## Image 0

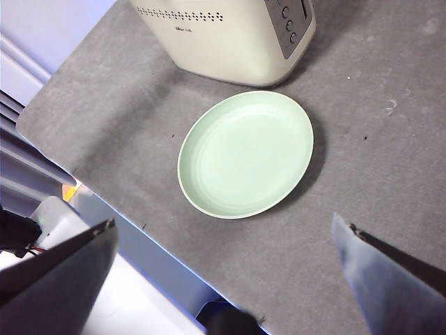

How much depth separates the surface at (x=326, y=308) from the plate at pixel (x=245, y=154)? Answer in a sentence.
The front-to-back separation from the surface at (x=326, y=308) back to the plate at pixel (x=245, y=154) is 12.5 cm.
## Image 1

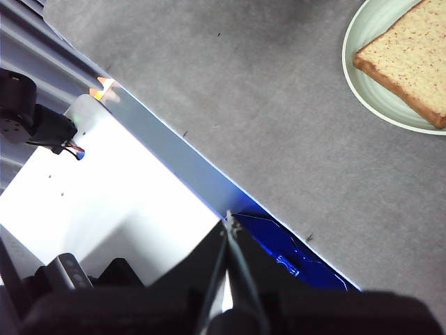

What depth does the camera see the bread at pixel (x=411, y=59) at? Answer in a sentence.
From the lens, the bread at pixel (x=411, y=59) is about 32.1 cm away.
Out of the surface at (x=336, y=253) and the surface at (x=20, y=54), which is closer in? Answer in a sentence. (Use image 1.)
The surface at (x=336, y=253) and the surface at (x=20, y=54) differ in depth, and the closer of them is the surface at (x=336, y=253).
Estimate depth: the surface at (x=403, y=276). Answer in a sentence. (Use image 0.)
The photo places the surface at (x=403, y=276) at a depth of 9.1 cm.
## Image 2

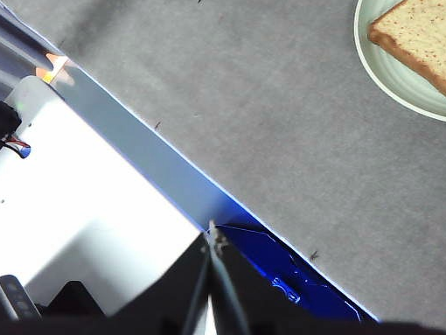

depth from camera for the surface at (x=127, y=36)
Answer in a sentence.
The camera is separated from the surface at (x=127, y=36) by 49.5 cm.
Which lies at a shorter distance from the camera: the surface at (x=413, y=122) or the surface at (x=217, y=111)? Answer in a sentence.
In this photo, of the surface at (x=413, y=122) and the surface at (x=217, y=111), the one closer to the camera is the surface at (x=413, y=122).
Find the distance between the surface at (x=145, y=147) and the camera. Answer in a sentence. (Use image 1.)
By my estimate, the surface at (x=145, y=147) is 46.3 cm from the camera.
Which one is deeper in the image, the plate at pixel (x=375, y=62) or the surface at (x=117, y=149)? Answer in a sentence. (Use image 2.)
Checking the surface at (x=117, y=149) against the plate at pixel (x=375, y=62), the farther from the camera turns out to be the surface at (x=117, y=149).
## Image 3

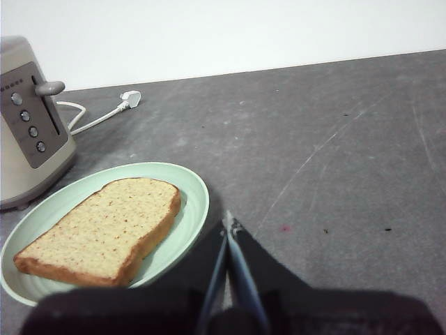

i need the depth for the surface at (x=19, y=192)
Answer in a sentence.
From the lens, the surface at (x=19, y=192) is about 37.6 cm away.
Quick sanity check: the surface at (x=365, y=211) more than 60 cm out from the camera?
No.
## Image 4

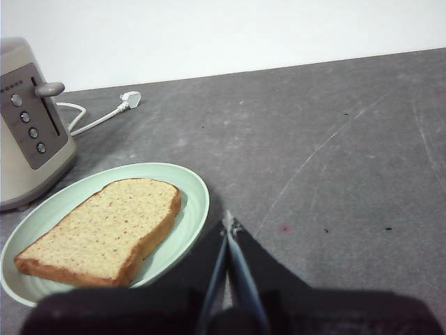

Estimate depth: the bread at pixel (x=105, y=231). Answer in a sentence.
Seen from the camera, the bread at pixel (x=105, y=231) lies at a depth of 30.0 cm.
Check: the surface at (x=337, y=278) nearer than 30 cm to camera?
Yes.
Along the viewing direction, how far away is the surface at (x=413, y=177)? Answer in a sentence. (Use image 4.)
The camera's distance to the surface at (x=413, y=177) comes out to 33.1 cm.
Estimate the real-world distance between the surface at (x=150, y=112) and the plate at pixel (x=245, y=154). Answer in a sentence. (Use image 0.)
The plate at pixel (x=245, y=154) lies at a distance from the surface at (x=150, y=112) of about 23.2 cm.
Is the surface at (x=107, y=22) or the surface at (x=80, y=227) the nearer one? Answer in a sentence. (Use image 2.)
Of the surface at (x=107, y=22) and the surface at (x=80, y=227), nearest the camera position is the surface at (x=80, y=227).
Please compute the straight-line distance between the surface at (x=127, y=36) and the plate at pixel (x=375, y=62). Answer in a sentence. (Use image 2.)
The vector from the surface at (x=127, y=36) to the plate at pixel (x=375, y=62) has a length of 30.2 cm.
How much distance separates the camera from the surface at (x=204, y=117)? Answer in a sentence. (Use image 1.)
Along the camera's viewing axis, the surface at (x=204, y=117) is 43.3 cm out.
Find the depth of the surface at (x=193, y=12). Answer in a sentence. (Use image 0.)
From the lens, the surface at (x=193, y=12) is about 40.1 cm away.
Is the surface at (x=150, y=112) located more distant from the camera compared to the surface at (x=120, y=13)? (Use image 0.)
No.
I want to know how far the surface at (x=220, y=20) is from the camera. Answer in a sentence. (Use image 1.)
The surface at (x=220, y=20) lies at roughly 47.1 cm from the camera.
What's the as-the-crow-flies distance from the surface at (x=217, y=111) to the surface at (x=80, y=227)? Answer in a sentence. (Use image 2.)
The surface at (x=217, y=111) and the surface at (x=80, y=227) are 20.1 cm apart.
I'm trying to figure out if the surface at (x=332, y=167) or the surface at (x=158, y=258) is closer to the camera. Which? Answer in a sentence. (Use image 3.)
Looking at the surface at (x=332, y=167) and the surface at (x=158, y=258), the camera sits closer to the surface at (x=158, y=258).
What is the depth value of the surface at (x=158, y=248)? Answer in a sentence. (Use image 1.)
The range from the camera to the surface at (x=158, y=248) is 40.7 cm.
